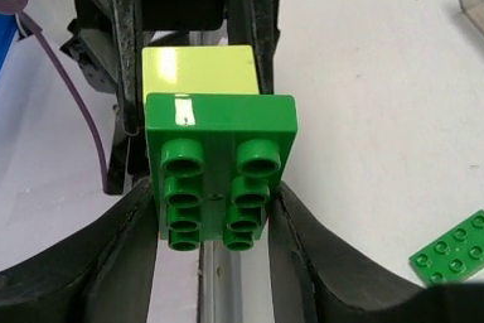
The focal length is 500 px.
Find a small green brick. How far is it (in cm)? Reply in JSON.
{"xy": [464, 250], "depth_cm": 34.5}
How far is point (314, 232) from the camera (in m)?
0.102
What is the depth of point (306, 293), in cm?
7.5
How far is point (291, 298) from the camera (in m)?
0.088
